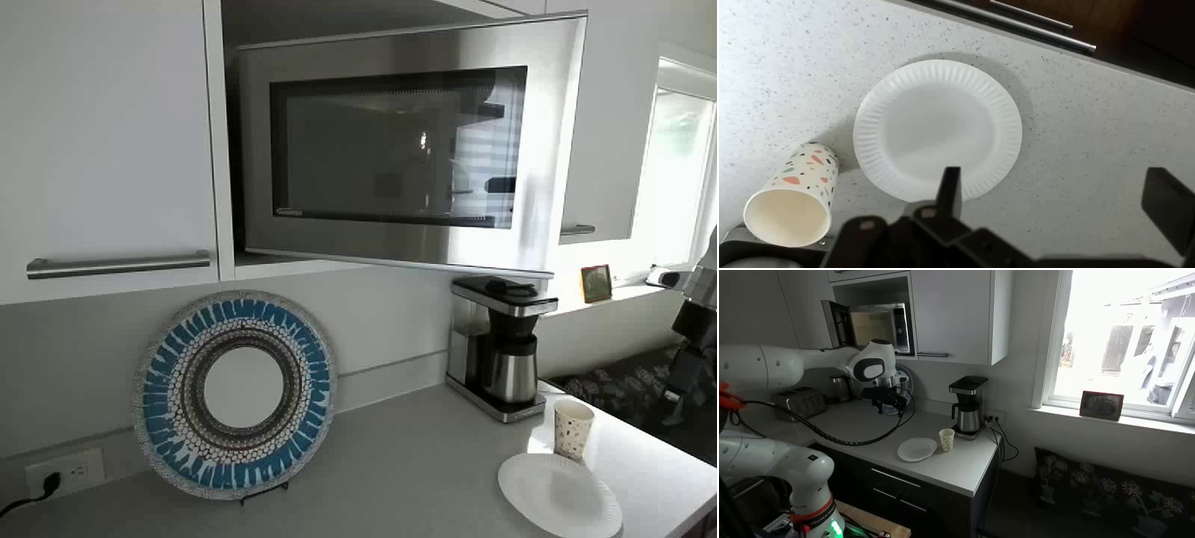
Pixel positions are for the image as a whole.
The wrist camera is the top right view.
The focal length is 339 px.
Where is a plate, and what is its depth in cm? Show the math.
Pixel: (938, 127)
Endpoints: (852, 132), (1022, 127)
Apparent span = √((1022 - 852)² + (132 - 127)²) = 170 px
Real span ≈ 22.3 cm
Depth = focal length · real span / apparent span = 339 · 22.3 / 170 = 44.5 cm
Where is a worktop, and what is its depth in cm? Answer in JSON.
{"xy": [1081, 140], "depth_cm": 51.1}
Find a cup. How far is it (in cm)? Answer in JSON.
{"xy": [806, 175], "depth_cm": 38.5}
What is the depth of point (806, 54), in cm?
39.2
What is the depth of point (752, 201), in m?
0.356
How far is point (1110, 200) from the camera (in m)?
0.587
